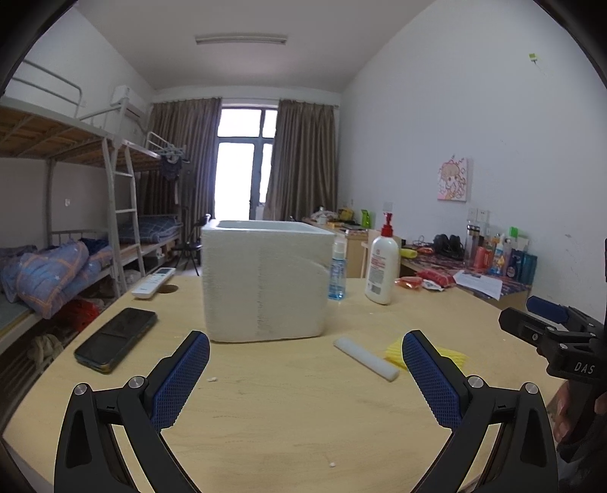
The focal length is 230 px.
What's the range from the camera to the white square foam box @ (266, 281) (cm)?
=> 30.0 centimeters or so.
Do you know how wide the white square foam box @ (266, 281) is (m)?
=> About 0.174 meters, judging by the image.
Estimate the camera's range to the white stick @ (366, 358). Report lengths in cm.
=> Roughly 28.6 centimeters.
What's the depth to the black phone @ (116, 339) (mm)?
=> Somewhere near 237 millimeters.
